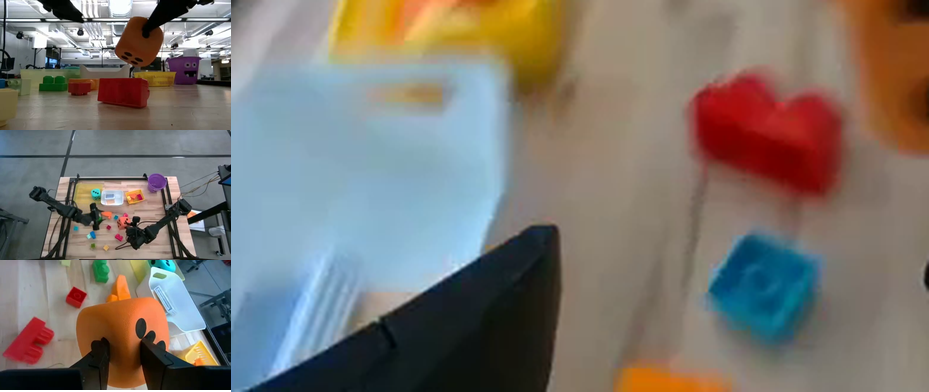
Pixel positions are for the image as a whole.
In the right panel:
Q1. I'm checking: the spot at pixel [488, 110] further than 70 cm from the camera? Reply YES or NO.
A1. NO

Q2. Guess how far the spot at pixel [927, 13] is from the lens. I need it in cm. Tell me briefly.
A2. The camera sees the spot at pixel [927, 13] at a depth of 18.9 cm.

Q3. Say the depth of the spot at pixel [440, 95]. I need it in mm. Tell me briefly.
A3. Relative to the camera, the spot at pixel [440, 95] sits at a depth of 347 mm.

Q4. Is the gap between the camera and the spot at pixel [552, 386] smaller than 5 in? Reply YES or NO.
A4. NO

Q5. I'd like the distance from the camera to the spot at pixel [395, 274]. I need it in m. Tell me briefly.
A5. From where the picture was taken, the spot at pixel [395, 274] is about 0.368 m away.

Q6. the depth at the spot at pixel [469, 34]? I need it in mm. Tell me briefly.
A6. From the viewpoint of this photo, the spot at pixel [469, 34] is 380 mm away.

